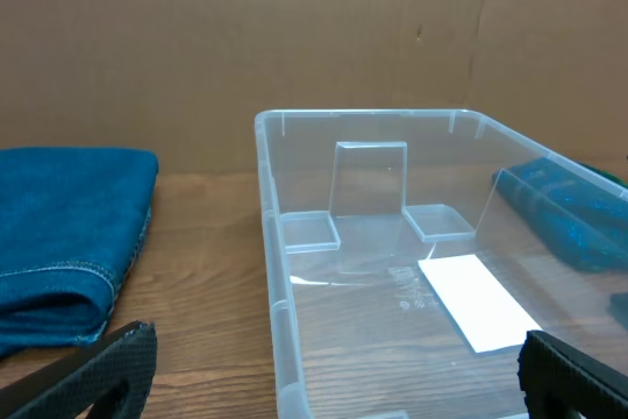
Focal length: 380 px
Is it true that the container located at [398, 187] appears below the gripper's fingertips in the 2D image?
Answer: No.
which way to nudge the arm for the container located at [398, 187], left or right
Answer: Right.
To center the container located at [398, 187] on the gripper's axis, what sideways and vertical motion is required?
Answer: Right: 78 millimeters, down: 116 millimeters.
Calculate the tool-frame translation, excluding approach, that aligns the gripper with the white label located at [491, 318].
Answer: Right: 141 millimeters, down: 167 millimeters.
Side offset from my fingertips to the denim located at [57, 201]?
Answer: Left: 286 millimeters.
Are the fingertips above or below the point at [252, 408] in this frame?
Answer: Above.
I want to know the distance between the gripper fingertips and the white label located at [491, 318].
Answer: About 292 millimeters.
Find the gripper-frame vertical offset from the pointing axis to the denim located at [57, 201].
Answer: Down: 88 millimeters.
